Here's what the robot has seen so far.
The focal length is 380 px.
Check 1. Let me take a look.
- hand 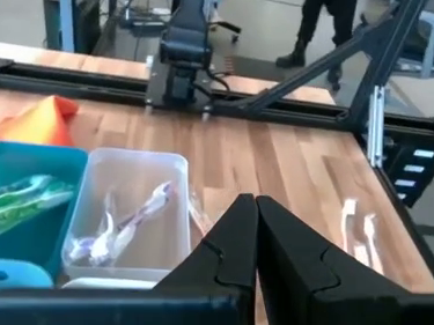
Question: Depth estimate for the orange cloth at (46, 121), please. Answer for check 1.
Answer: Approx. 0.52m

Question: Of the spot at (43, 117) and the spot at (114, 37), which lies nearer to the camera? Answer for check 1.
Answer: The spot at (43, 117)

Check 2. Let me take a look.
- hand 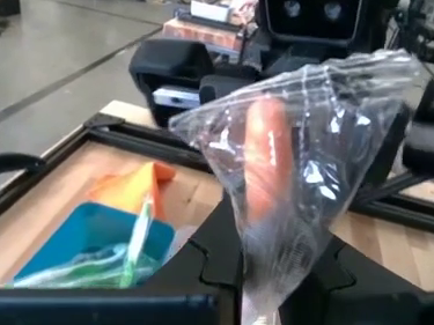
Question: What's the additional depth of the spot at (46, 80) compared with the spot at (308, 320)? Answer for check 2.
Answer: Approx. 2.91m

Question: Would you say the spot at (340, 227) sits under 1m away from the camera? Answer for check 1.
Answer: Yes

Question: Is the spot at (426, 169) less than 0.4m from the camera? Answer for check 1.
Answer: No

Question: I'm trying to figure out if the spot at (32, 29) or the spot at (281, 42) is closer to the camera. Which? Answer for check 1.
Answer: The spot at (32, 29)

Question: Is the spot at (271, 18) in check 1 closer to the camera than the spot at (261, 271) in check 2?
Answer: No

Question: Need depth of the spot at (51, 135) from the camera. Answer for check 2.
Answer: Approx. 2.32m

